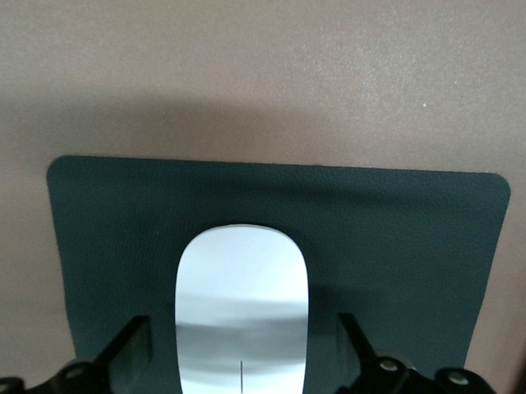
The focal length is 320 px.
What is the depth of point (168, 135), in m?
0.133
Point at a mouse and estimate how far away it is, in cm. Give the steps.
Position in the image: (242, 312)
Opposite edges: (175, 309), (308, 309)
Size in pixels = 308 - 175 = 133 px
True size: about 6.1 cm
Depth = focal length * true size / size in pixels = 320 * 6.1 / 133 = 14.7 cm
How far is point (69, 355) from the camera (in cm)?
16.8
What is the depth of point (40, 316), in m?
0.161
